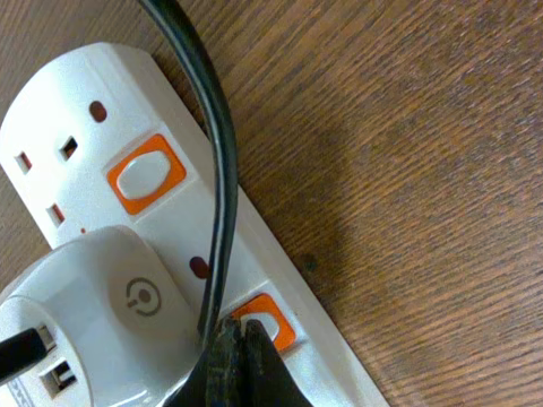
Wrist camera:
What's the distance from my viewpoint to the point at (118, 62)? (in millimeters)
105 mm.

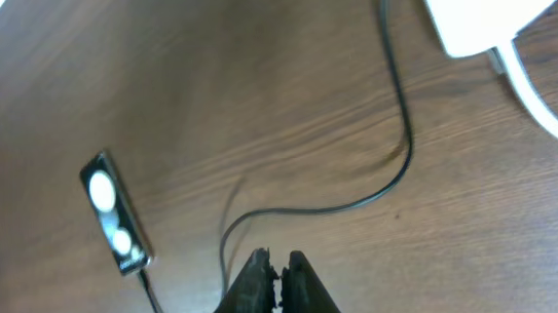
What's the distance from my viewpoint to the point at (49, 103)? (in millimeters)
517 mm.

